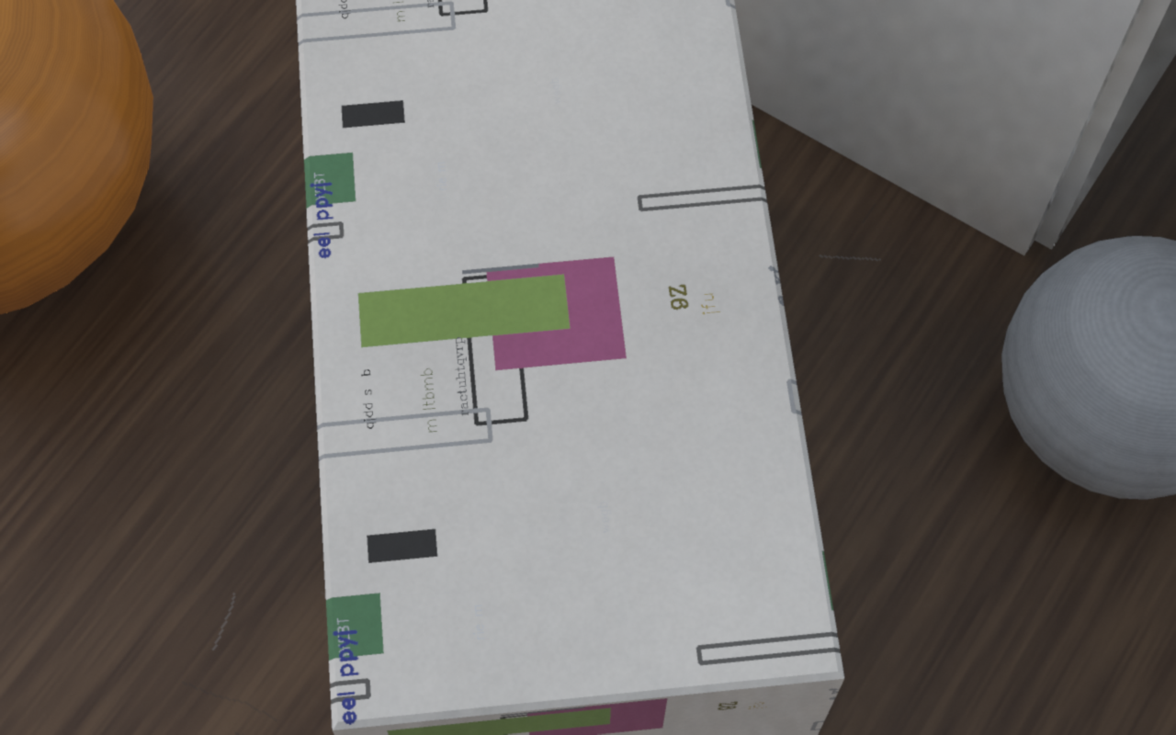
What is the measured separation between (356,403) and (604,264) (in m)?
0.039

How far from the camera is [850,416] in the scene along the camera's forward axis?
0.332 metres

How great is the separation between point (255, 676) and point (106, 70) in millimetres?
101

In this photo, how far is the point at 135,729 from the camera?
1.014 ft

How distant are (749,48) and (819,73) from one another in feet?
0.047

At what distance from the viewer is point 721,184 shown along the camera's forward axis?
270mm

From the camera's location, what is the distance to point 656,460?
0.253 metres

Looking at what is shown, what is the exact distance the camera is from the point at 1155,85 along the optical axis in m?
0.359

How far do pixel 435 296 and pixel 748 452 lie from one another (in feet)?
0.157

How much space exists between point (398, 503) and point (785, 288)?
115 mm

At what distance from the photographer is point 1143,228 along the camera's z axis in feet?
1.141

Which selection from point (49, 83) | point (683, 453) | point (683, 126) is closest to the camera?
point (683, 453)

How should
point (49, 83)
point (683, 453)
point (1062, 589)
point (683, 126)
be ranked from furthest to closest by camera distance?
point (1062, 589) → point (49, 83) → point (683, 126) → point (683, 453)

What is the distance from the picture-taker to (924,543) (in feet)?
1.059

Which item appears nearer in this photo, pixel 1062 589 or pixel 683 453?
pixel 683 453

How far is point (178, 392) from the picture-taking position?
0.333 meters

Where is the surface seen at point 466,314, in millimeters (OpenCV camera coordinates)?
(-17, -7, 262)

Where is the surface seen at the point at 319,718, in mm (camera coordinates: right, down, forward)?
(-43, 57, 310)

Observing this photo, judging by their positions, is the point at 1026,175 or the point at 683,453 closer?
the point at 683,453

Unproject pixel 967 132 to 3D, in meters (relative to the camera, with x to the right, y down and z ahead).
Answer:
(0.064, -0.040, 0.325)

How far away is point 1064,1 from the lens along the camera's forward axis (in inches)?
11.16

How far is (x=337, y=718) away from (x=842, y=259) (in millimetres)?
146
